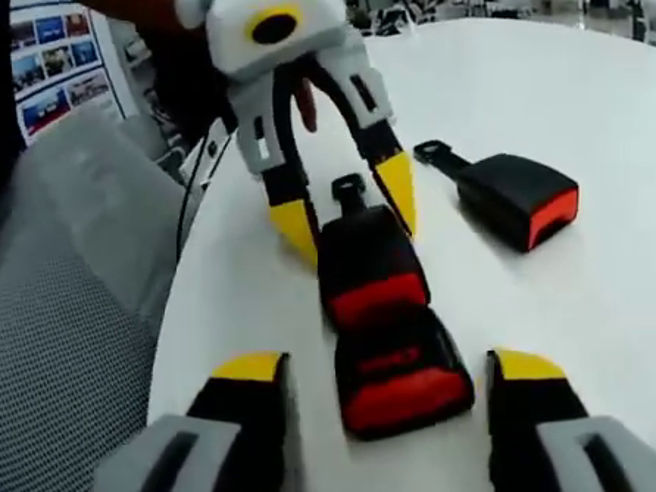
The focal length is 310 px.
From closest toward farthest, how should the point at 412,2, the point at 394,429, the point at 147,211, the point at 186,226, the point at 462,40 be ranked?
the point at 394,429 → the point at 147,211 → the point at 186,226 → the point at 462,40 → the point at 412,2

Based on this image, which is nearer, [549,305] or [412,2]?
[549,305]

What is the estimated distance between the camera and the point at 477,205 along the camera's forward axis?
0.172 m

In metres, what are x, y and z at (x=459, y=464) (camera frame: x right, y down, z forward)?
(0.046, 0.086, 0.090)

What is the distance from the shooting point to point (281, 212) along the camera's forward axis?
0.179m

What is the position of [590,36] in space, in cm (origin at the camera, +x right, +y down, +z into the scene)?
(76.7, -62.4, 51.0)

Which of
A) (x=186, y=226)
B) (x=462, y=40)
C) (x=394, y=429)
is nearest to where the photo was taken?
(x=394, y=429)

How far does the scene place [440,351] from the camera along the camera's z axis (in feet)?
0.336

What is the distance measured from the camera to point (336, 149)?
32.1cm

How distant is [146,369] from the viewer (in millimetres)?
196

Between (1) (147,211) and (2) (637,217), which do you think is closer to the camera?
(2) (637,217)

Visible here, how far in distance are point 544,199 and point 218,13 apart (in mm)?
184

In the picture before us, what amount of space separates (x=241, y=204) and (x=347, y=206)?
12.8 centimetres

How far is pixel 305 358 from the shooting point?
0.153 meters

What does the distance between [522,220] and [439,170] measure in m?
0.109

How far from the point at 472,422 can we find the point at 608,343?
72 mm

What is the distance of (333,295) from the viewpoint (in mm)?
136

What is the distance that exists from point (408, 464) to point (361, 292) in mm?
77

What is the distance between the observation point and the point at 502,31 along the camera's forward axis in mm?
696

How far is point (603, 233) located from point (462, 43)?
74.0 cm

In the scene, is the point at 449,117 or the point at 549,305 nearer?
the point at 549,305

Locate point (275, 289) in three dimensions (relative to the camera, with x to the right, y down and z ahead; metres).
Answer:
(-0.034, 0.028, 0.197)

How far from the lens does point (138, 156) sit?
0.292 meters
